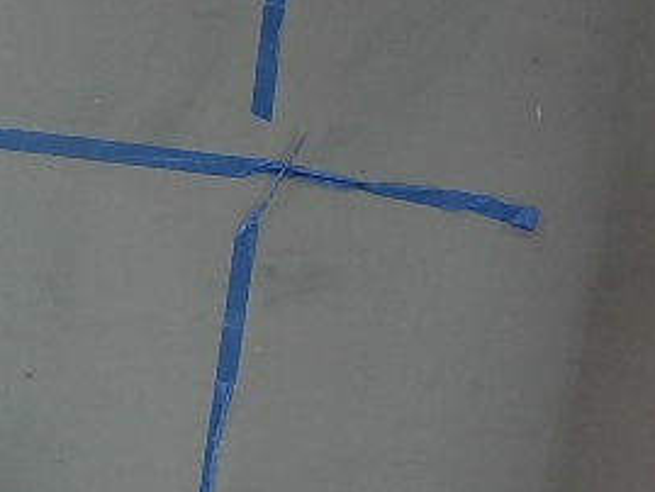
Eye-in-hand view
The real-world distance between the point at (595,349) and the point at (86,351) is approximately 24 cm.
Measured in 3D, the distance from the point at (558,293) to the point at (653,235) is 5 cm.
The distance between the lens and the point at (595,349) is 56 cm.
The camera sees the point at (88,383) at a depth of 52 cm.
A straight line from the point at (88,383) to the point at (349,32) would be 20 cm long.
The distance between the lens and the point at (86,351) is 52 cm.
